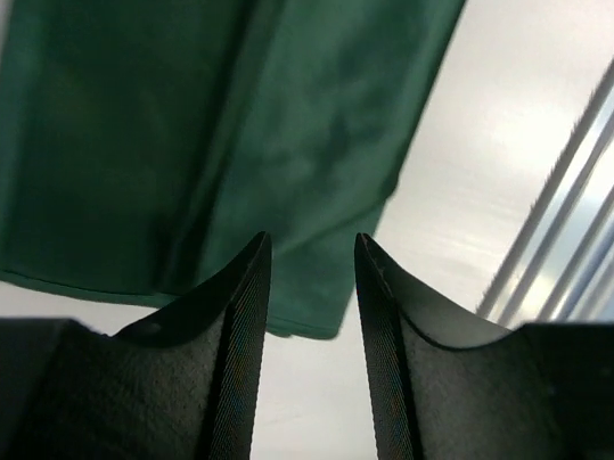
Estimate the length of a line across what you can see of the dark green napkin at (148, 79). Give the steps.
Actual size ≈ 17.1 cm
Edges: (3, 53), (414, 129)
Size in pixels = sqrt((414 - 3)^2 + (129 - 53)^2) = 418 px
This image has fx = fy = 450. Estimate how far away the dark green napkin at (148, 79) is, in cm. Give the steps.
Depth = focal length * actual size / size in pixels = 450 * 17.1 / 418 = 18.4 cm
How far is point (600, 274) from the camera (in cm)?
29.4
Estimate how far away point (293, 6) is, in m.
0.175
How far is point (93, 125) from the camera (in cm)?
17.9
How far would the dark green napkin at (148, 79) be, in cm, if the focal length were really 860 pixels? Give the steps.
Depth = focal length * actual size / size in pixels = 860 * 17.1 / 418 = 35.2 cm
